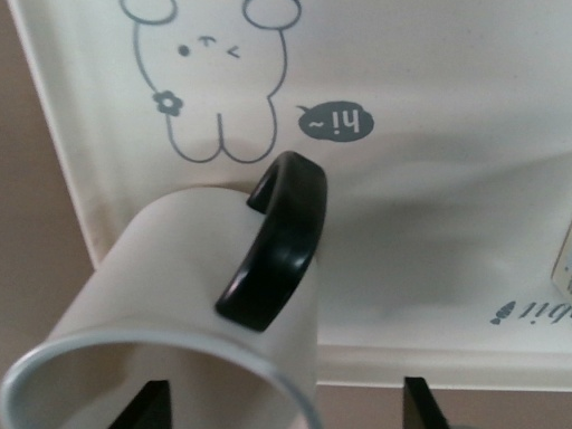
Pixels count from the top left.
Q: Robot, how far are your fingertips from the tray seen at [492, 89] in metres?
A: 0.135 meters
